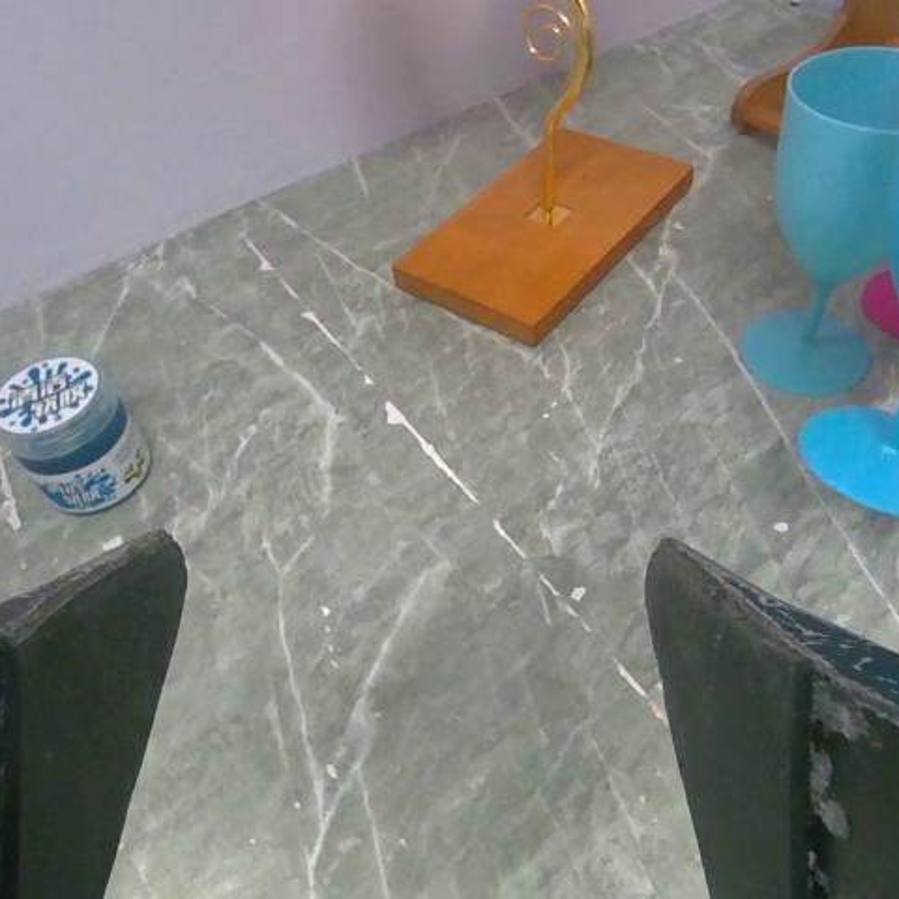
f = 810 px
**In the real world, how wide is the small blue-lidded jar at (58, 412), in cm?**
6.3 centimetres

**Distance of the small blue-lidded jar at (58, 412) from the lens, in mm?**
429 millimetres

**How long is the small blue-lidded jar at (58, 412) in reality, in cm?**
8.9 centimetres

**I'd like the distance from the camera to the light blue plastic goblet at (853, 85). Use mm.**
402 millimetres

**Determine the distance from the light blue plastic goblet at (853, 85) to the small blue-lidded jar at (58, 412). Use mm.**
442 millimetres

